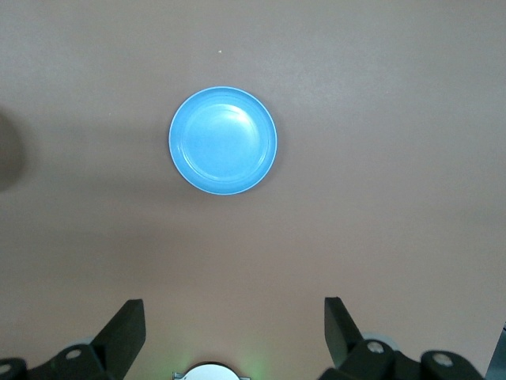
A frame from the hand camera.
Camera view: the light-blue plate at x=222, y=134 left or right of the gripper? -> left
Along the viewing direction, how far away is the light-blue plate? (in cm) Digits only. -> 56.8
In the gripper's frame of reference, is the light-blue plate up or down from the jaws' axis, and how much? (in cm) -> up: 11.8
